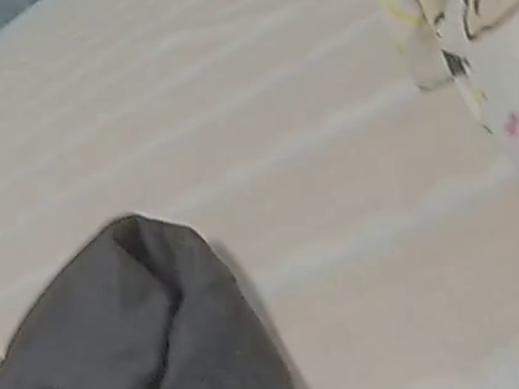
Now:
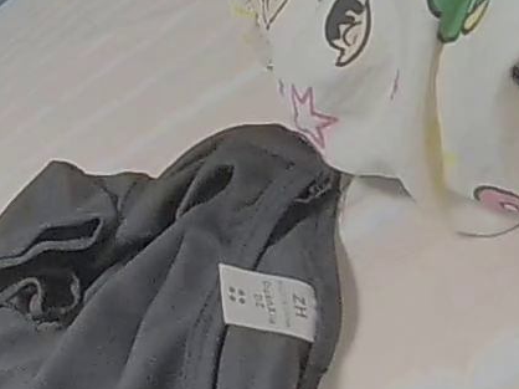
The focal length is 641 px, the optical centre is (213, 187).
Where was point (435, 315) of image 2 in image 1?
out of view
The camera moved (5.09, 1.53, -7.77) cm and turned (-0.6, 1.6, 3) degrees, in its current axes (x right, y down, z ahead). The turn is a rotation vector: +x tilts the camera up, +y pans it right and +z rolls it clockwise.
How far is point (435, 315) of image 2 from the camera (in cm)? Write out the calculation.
Match in image 1: out of view, so can't triangulate
Depth by eye ≈ 18.2 cm
